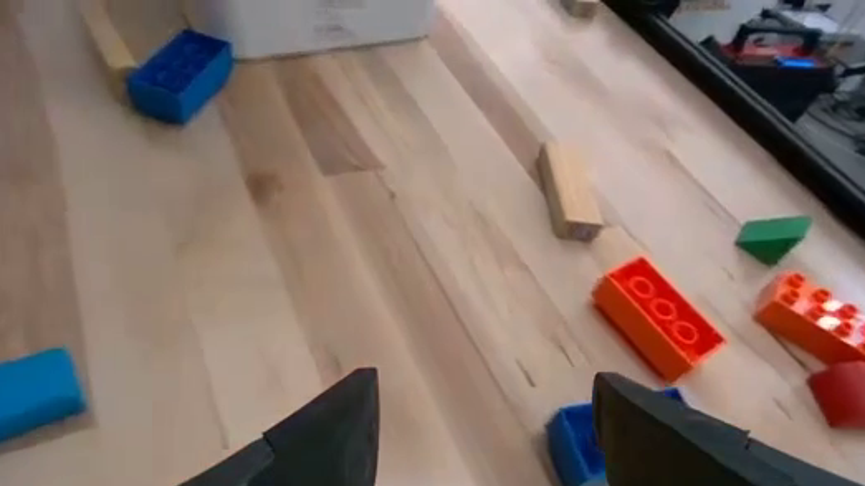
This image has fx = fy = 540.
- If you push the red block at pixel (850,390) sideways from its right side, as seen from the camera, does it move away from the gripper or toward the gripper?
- Toward the gripper.
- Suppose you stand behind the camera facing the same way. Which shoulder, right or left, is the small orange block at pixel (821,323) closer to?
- Right.
